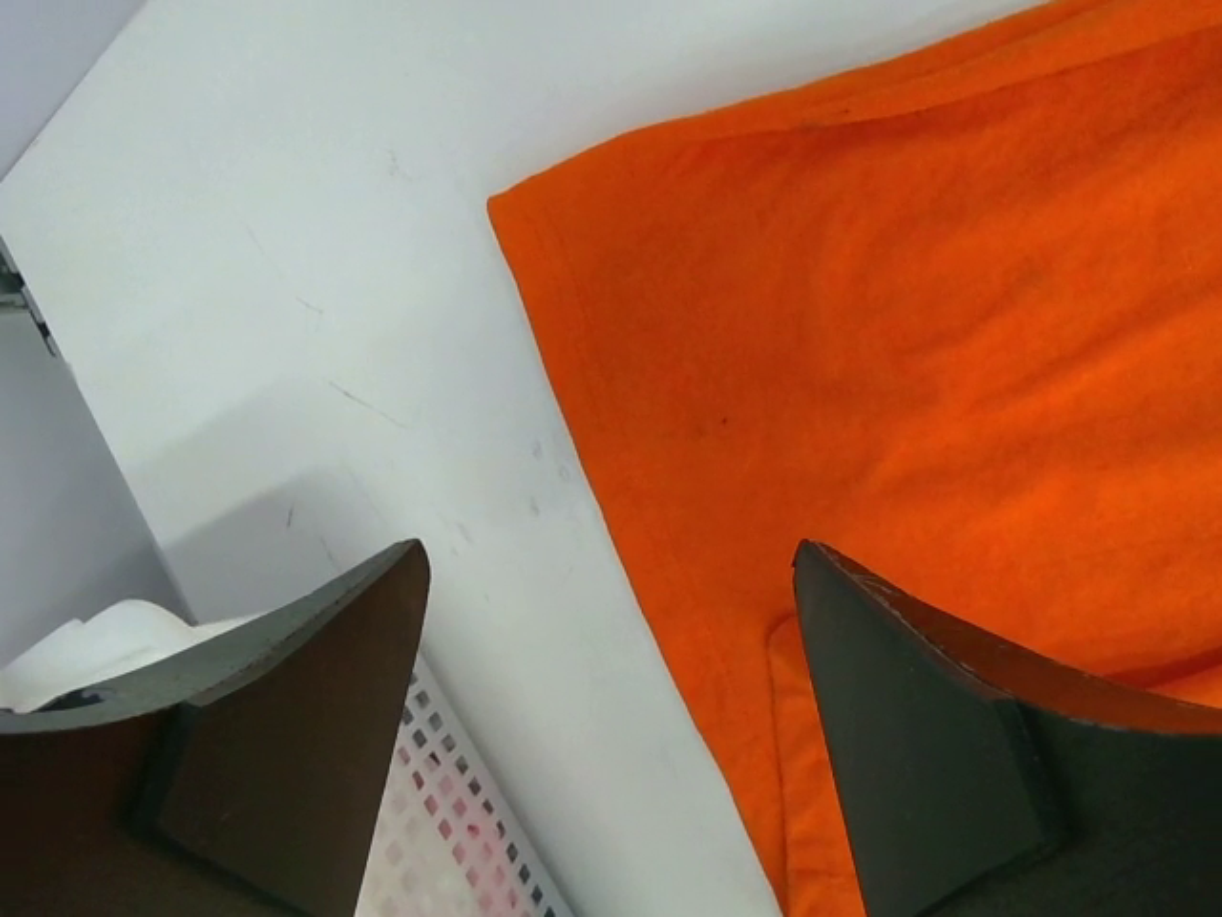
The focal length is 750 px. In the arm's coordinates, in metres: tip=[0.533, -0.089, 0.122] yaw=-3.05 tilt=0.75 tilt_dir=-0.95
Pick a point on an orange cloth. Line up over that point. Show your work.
Orange cloth: pixel (888, 314)
Where the gripper would land: (748, 447)
Gap right in the image ≈ 0.039 m
Gap up in the image ≈ 0.043 m
Image right, in the arm's axes = (cos(yaw), sin(yaw)) = (cos(-3.05), sin(-3.05)) = (-0.996, -0.091)
Image up, in the arm's axes = (-sin(yaw), cos(yaw)) = (0.091, -0.996)
Move = gap right · image right + gap up · image up = 0.039 · (-0.996, -0.091) + 0.043 · (0.091, -0.996) = (-0.035, -0.046) m
Goal = tip + move = (0.533, -0.089) + (-0.035, -0.046) = (0.498, -0.135) m
Length of the move = √((-0.035)² + (-0.046)²) = 0.058 m
Lined up before moving (within 0.02 m)? 0.058 ≥ 0.02, so no
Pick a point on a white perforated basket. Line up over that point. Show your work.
White perforated basket: pixel (451, 854)
Where the gripper would land: (748, 447)
Gap right in the image ≈ -0.091 m
Gap up in the image ≈ -0.151 m
Image right, in the arm's axes = (cos(yaw), sin(yaw)) = (cos(-3.05), sin(-3.05)) = (-0.996, -0.091)
Image up, in the arm's axes = (-sin(yaw), cos(yaw)) = (0.091, -0.996)
Move = gap right · image right + gap up · image up = -0.091 · (-0.996, -0.091) + (-0.151) · (0.091, -0.996) = (0.077, 0.159) m
Goal = tip + move = (0.533, -0.089) + (0.077, 0.159) = (0.610, 0.070) m
Length of the move = √(0.077² + 0.159²) = 0.177 m
Lined up before moving (within 0.02 m)? 0.177 ≥ 0.02, so no
